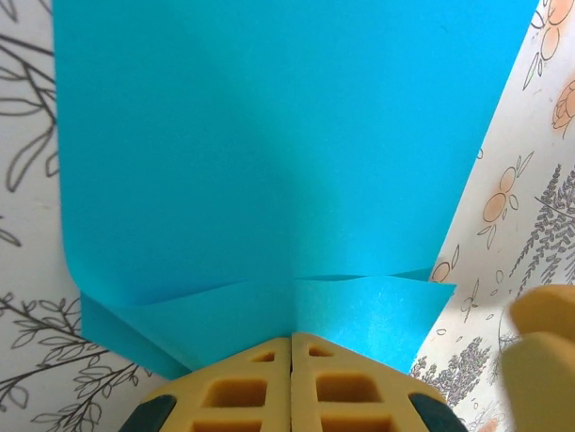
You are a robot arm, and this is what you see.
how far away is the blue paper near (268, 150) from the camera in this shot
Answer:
6.8 cm
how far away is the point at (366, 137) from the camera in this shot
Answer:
8.0 cm
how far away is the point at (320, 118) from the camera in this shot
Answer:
7.2 cm
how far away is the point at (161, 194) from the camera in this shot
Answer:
6.0 cm
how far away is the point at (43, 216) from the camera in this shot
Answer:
5.2 cm
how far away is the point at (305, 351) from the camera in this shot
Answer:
8.0 cm
